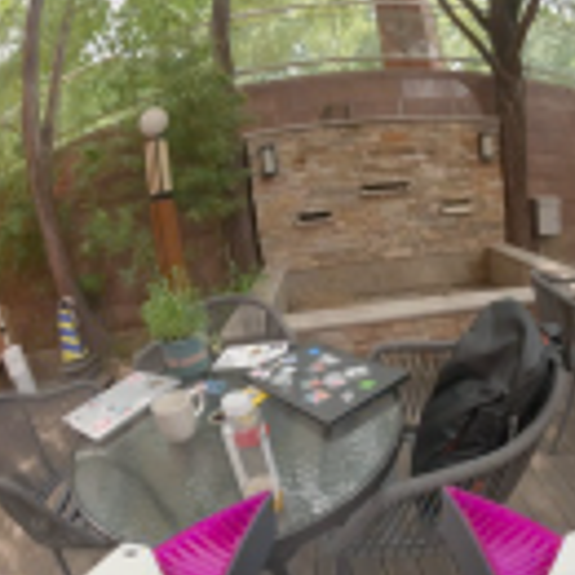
**The flat pale sheet located at 117,404 — depth in metres? Roughly is fine.**
About 0.9 m

**The spot at pixel 258,280 is less than 6 m from camera, true? (Y/N)**
Y

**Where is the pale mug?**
The mug is on the round table, next to the clear bottle with a white cap.

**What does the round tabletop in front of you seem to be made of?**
Textured glass

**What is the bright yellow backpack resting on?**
The backpack is black, not yellow, and it is resting on a chair.

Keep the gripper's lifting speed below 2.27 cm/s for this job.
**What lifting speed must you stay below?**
2.27 cm/s

